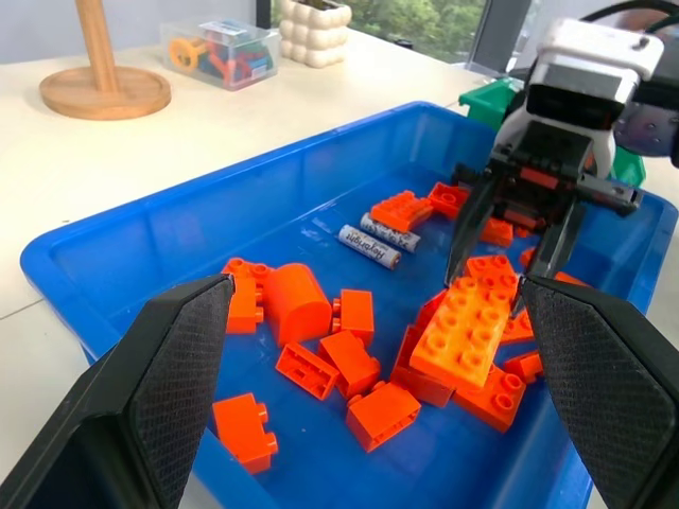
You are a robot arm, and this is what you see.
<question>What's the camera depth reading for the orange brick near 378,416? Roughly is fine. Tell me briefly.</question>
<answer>Around 194 mm.</answer>
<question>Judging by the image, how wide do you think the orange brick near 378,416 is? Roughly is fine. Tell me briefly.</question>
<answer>It measures about 33 mm.</answer>
